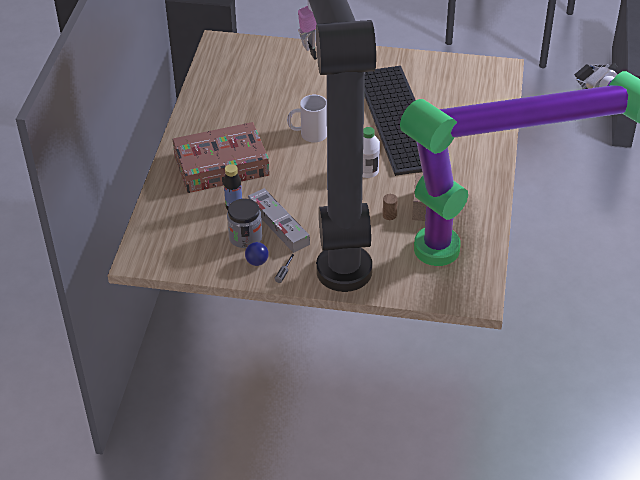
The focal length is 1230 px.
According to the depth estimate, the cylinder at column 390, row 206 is 3.02 m from the camera.
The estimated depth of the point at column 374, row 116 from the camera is 3.31 m.
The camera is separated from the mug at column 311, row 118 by 3.20 m.
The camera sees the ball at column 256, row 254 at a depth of 2.90 m.
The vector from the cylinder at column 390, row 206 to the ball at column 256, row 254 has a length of 0.36 m.
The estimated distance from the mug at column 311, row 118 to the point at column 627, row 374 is 1.26 m.
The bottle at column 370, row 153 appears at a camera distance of 3.10 m.
